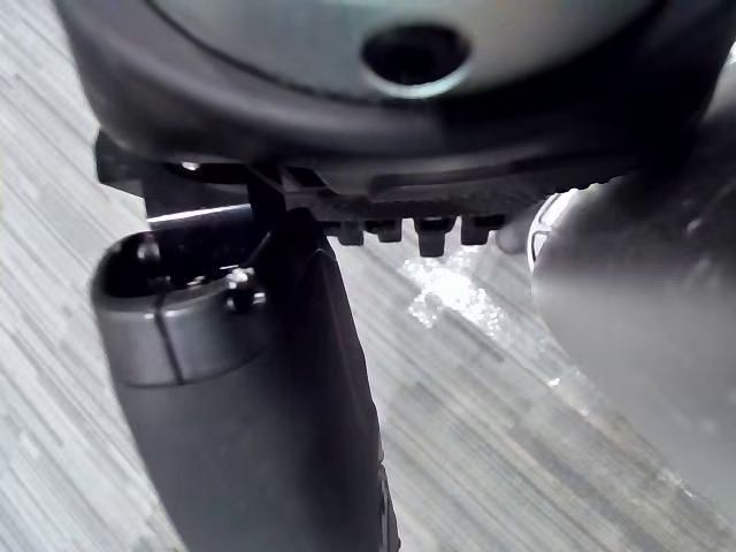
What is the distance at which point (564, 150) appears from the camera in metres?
0.050

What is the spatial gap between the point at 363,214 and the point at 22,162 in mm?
1131

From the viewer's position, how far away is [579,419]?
52.8cm

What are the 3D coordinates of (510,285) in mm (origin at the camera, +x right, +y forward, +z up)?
(215, 549, -6)

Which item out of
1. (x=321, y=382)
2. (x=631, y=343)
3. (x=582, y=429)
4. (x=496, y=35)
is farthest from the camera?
(x=582, y=429)

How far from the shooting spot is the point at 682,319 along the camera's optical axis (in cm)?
7.9

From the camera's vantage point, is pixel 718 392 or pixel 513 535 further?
pixel 513 535

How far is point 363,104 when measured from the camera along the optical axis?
47mm

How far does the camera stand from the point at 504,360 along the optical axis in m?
0.553

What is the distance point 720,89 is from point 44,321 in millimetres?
1088

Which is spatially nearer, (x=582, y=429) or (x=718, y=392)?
(x=718, y=392)

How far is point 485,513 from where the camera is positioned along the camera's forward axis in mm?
558

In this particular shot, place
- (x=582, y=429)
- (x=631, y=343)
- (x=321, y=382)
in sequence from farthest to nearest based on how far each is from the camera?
(x=582, y=429) → (x=631, y=343) → (x=321, y=382)

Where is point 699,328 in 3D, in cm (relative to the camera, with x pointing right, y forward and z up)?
(7.1, 7.5, -1.0)

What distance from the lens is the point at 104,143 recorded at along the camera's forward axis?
55 millimetres

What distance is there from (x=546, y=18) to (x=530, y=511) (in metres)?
0.671

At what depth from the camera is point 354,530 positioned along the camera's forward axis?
78mm

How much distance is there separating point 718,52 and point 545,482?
0.641m

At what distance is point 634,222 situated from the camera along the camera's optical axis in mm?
91

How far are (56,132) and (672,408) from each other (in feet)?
3.683

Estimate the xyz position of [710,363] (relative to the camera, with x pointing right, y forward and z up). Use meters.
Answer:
(0.073, 0.074, -0.018)

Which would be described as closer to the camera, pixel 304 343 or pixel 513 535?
pixel 304 343

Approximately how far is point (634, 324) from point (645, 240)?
22 mm
